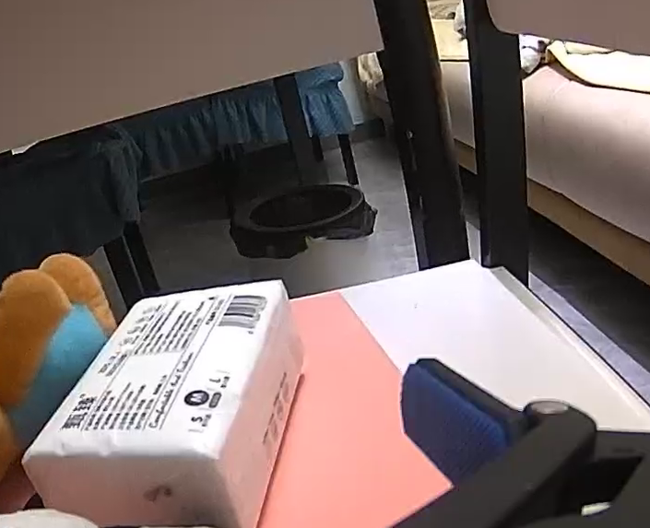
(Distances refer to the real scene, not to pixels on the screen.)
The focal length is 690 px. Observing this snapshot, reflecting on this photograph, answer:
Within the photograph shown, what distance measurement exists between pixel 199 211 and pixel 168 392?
184.6 centimetres

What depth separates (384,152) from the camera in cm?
210.9

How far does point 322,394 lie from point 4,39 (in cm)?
40.8

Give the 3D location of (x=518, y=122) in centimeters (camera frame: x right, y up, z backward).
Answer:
(15.1, 10.4, -50.5)

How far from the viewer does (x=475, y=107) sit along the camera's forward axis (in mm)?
510

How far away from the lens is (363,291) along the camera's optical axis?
0.537m

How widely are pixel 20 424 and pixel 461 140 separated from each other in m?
1.366

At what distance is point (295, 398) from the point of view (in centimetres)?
36.4

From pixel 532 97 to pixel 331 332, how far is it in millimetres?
886

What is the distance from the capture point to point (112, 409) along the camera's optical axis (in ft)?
0.874

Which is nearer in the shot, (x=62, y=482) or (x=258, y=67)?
(x=62, y=482)

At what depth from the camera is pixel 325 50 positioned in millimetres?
608

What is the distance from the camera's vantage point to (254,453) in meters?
0.278

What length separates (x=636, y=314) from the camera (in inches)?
38.63

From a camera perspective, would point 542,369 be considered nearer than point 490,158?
Yes

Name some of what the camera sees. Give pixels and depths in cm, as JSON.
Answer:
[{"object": "tissue pack", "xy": [183, 398], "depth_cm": 26.7}]

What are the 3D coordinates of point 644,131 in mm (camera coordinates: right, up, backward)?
(453, 170, -874)

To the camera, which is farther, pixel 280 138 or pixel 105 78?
pixel 280 138
